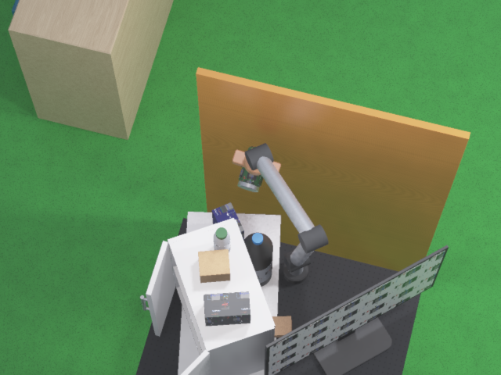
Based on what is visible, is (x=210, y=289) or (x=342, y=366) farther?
(x=342, y=366)

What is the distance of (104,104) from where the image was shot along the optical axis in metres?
4.882

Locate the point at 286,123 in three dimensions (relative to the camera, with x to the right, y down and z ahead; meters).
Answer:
(0.101, -0.183, 3.977)

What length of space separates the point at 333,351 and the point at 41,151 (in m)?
1.588

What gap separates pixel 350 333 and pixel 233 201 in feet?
2.664

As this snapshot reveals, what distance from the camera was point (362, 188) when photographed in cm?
427.5

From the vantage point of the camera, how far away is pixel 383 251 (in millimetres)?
4731

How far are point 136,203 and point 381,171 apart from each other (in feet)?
4.025

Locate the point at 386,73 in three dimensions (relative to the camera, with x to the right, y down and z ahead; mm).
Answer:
(508, -429, 5238)

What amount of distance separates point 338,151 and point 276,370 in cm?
66.2

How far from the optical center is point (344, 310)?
3.713 metres

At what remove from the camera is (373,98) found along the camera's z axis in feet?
17.055

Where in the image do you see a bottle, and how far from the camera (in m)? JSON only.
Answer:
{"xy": [261, 255], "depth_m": 3.893}

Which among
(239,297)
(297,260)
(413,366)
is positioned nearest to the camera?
(239,297)

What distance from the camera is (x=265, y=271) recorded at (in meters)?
4.007

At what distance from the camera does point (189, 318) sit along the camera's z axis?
13.371ft

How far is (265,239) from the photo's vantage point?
3.894 metres
